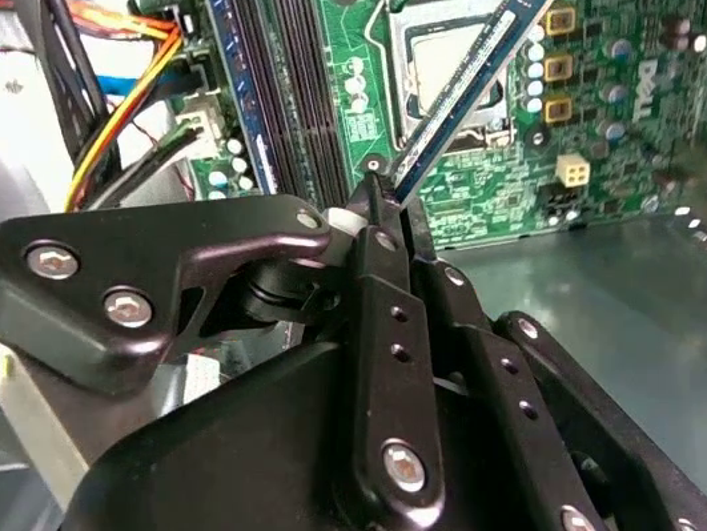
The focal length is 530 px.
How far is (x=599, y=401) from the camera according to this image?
0.355 ft

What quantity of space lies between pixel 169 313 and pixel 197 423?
17 mm

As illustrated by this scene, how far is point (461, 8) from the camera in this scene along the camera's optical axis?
7.87 inches

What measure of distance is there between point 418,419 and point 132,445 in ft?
0.122

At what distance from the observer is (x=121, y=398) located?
7.3 cm

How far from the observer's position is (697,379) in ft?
0.620

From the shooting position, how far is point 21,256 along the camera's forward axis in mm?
71

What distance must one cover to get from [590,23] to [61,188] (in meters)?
0.256

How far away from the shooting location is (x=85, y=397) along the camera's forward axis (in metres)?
0.071

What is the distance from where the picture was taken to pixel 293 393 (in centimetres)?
7.8

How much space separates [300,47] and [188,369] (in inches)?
5.46

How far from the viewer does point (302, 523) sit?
62 millimetres

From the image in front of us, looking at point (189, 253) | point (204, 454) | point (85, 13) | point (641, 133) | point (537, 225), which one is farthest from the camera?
point (537, 225)

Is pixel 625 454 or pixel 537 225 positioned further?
pixel 537 225

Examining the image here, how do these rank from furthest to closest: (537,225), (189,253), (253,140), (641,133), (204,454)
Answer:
(537,225)
(641,133)
(253,140)
(189,253)
(204,454)

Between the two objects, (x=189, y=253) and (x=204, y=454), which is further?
(x=189, y=253)

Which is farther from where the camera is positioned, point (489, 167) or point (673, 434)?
point (489, 167)

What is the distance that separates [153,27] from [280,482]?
0.164 m

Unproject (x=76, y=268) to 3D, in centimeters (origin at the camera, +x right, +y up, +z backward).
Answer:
(-3.9, 0.0, -7.4)

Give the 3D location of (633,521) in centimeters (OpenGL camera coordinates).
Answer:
(4.6, -4.2, -8.8)

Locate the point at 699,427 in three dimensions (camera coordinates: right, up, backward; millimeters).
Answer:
(113, -53, -174)

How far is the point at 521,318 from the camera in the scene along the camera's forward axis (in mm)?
126

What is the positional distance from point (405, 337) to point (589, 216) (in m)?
0.201
